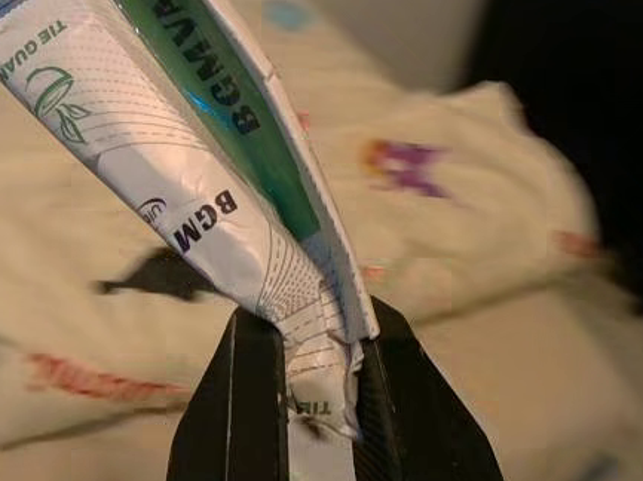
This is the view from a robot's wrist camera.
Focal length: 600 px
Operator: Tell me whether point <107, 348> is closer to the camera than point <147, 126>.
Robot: No.
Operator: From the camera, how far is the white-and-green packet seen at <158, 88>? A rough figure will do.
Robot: Approximately 0.09 m.
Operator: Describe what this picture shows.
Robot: A black gripper holds a long white and green packet with printed lettering above a blurry cream-coloured fabric with colourful prints.
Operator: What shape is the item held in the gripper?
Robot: Long and narrow
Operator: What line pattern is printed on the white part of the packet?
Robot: It has thin, curving dashed lines.
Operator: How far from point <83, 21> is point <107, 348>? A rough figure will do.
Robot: Approximately 0.44 m.
